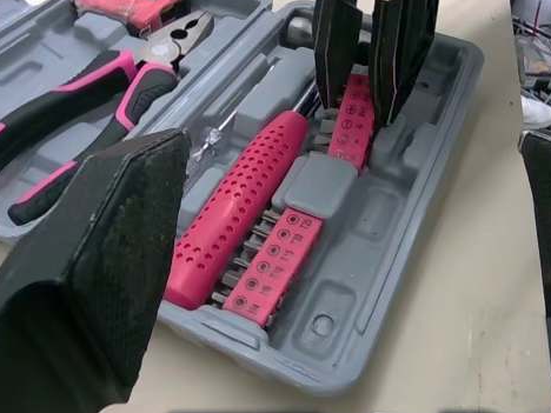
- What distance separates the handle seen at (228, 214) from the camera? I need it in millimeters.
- 179 mm
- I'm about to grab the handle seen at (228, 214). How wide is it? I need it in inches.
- 0.8 in
